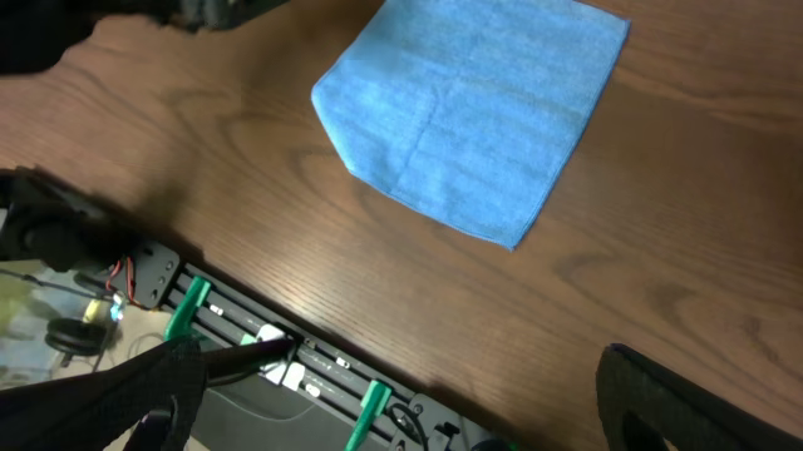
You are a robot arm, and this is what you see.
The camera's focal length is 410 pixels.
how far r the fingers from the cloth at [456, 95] Something like 42.0 cm.
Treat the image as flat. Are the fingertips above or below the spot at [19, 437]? In the image, the fingertips are above the spot at [19, 437].
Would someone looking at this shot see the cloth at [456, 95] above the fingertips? Yes.
